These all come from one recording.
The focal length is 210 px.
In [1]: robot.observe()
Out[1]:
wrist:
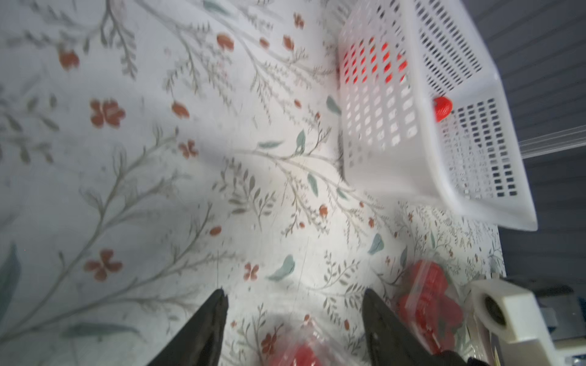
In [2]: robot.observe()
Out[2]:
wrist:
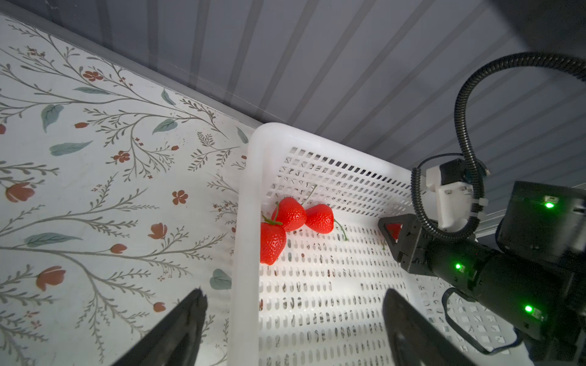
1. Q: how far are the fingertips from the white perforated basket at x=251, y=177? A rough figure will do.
Roughly 9 cm.
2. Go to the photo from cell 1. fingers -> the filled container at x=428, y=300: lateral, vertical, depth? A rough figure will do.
Right: 14 cm, down: 11 cm, forward: 8 cm.
